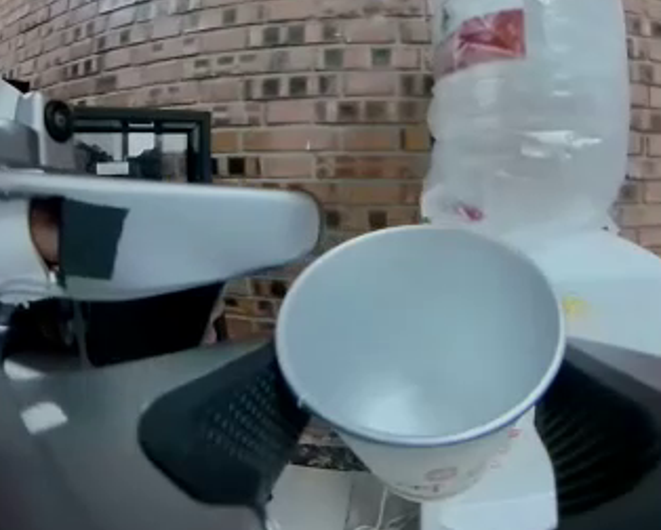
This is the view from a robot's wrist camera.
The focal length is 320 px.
Along the camera's viewing axis, the cup at (417, 356) is 10.4 centimetres out.
The depth at the spot at pixel (636, 266) is 23.2 centimetres.
In terms of distance to the camera, between the spot at pixel (314, 57) and the spot at pixel (516, 449) the larger belongs to the spot at pixel (314, 57).
The distance from the camera to the spot at pixel (518, 339) comes out to 8.1 centimetres.
